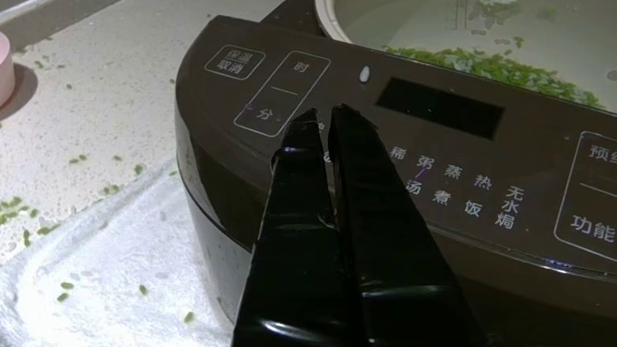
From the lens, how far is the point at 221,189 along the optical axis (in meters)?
0.19

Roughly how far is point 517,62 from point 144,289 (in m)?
0.32

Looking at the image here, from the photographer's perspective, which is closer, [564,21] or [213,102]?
[213,102]

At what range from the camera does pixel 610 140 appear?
6.84 inches

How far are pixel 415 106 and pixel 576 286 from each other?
79 millimetres

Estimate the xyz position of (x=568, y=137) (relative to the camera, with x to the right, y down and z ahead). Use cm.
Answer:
(8.8, -1.2, 17.6)

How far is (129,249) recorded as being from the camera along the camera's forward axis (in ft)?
1.24

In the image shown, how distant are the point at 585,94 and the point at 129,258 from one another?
349 mm

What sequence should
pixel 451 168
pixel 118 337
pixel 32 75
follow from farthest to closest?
pixel 32 75
pixel 118 337
pixel 451 168

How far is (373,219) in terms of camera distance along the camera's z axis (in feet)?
0.32

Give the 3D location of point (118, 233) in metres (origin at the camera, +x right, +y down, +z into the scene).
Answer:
(-0.145, 0.045, 0.388)

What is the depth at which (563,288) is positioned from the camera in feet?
0.48

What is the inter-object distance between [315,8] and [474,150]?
0.16 metres

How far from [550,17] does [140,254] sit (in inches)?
14.22

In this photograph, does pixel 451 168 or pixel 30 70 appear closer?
pixel 451 168

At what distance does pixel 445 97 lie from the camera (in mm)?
191

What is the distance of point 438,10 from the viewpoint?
40.5 centimetres

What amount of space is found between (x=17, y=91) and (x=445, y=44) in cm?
42.9

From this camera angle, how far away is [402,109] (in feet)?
0.62

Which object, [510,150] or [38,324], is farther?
[38,324]

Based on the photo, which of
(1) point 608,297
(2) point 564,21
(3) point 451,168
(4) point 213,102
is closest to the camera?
(1) point 608,297

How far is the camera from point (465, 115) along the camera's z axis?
186 millimetres

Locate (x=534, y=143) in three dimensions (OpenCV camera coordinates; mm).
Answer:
(76, -10, 175)
